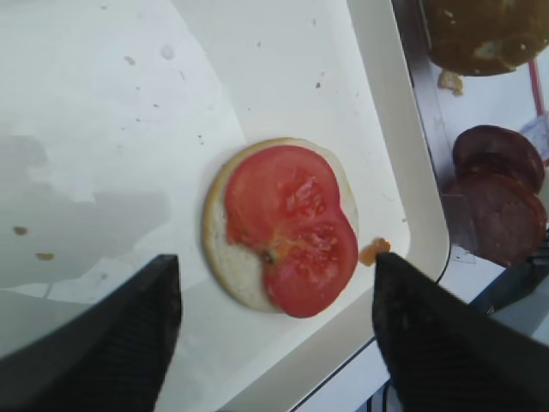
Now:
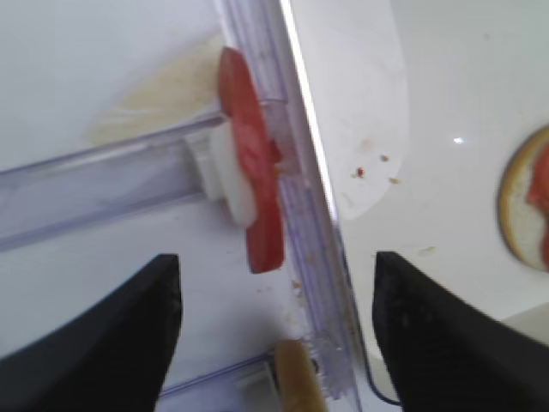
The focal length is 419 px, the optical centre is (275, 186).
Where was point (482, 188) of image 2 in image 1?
[179, 236]
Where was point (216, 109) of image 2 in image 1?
out of view
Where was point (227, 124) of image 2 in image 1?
out of view
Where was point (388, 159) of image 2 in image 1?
[26, 226]
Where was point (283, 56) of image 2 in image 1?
out of view
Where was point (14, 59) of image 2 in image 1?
out of view
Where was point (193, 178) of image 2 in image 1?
out of view
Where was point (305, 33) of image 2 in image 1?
out of view
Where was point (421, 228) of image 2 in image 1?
hidden
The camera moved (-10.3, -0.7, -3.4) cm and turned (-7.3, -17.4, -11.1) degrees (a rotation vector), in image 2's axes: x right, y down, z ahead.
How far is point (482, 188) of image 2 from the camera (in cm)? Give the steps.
Same point in image 1: (179, 236)
Lens distortion: small
Corrected for the turn = (179, 236) rotated by (7.3, 17.4, 11.1) degrees = (305, 175)
Disparity in x = 305 - 482 = -177 px
Pixels from centre = 305 - 275 = 30 px
Depth = (focal length · move right - pixels from centre · move ahead) / disparity = (419 · (-10.3) - 30 · (-3.4)) / (-177) = (-4315.7 - (-102)) / (-177) = -4213.7 / (-177) = 23.8 cm
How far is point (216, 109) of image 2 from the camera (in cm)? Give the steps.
Same point in image 1: out of view, so can't triangulate
Depth by eye ≈ 19.7 cm
